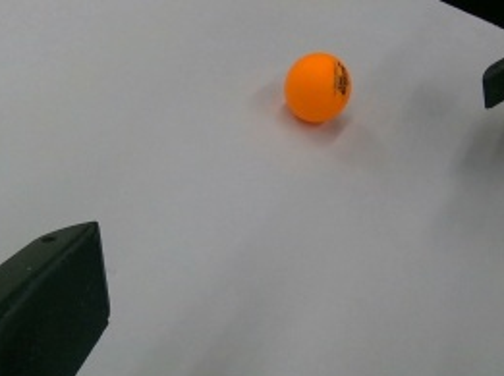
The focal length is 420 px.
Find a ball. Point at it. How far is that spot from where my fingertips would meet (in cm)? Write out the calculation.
Where the fingertips would meet: at (302, 255), depth ≈ 11.2 cm
Ball: at (319, 87), depth ≈ 23.7 cm
Ahead = object depth - fingertip depth = 23.7 - 11.2 = 12.5 cm
Right of the fingertips ≈ 2.2 cm
Down from the fingertips ≈ -8.8 cm
Distance = √(ahead² + right² + down²) = √(12.5² + 2.2² + (-8.8)²) = 15.4 cm
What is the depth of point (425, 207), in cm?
24.2
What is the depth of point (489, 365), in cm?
19.0
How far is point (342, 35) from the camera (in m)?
0.332
